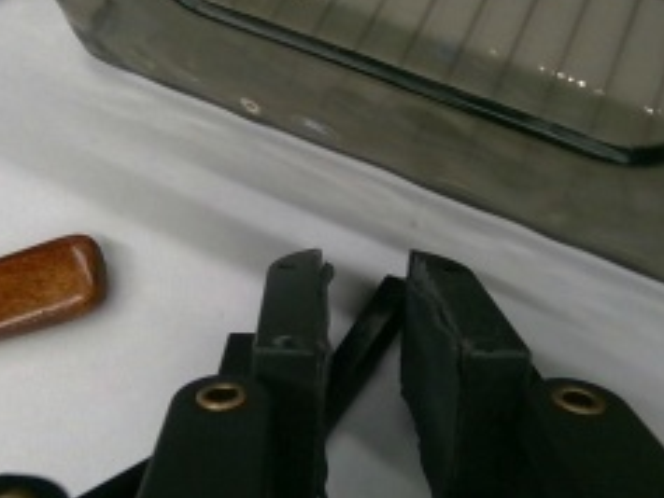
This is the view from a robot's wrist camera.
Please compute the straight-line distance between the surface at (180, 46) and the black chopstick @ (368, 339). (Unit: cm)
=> 6.4 cm
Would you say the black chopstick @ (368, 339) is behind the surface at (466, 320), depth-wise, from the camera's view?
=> yes
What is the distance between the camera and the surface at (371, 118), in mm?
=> 107 mm
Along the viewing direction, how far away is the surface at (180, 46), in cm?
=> 11.2 cm
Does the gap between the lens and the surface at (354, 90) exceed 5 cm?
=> yes
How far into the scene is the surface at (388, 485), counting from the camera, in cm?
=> 10.2 cm
